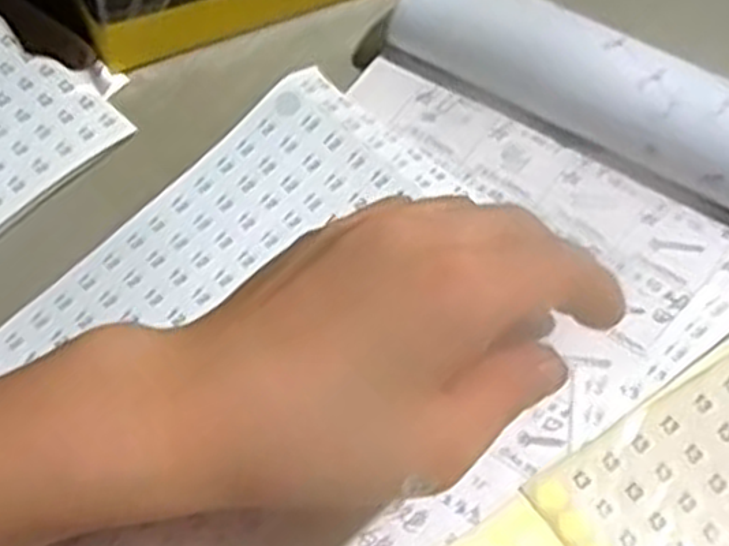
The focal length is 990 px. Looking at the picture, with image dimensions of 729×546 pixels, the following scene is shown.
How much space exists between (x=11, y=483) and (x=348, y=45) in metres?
0.262

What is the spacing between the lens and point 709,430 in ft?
1.131

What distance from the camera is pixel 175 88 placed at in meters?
0.419

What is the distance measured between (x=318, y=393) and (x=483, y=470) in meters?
0.103

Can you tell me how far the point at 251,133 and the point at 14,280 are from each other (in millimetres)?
107

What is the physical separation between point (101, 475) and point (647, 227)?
236 mm

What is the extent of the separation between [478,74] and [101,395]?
22.6 cm

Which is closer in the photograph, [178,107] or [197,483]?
[197,483]

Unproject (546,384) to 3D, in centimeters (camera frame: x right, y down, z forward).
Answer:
(5.5, 3.5, 31.3)

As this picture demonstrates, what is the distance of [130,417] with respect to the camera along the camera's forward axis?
0.247 metres

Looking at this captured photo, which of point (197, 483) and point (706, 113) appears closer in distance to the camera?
point (197, 483)

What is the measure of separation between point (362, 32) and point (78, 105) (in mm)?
127

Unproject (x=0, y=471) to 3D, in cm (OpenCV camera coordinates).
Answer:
(-9.2, 5.0, 23.9)

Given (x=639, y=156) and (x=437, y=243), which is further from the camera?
(x=639, y=156)

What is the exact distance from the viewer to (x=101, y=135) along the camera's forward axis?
1.275ft

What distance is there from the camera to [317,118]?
1.282ft

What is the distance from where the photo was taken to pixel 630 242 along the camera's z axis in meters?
0.388

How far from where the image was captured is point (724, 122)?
1.266 ft

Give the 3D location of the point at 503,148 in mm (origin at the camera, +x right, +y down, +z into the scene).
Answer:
(52, -47, 405)

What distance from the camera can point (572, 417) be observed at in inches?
13.84

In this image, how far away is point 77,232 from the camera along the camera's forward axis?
1.259 feet
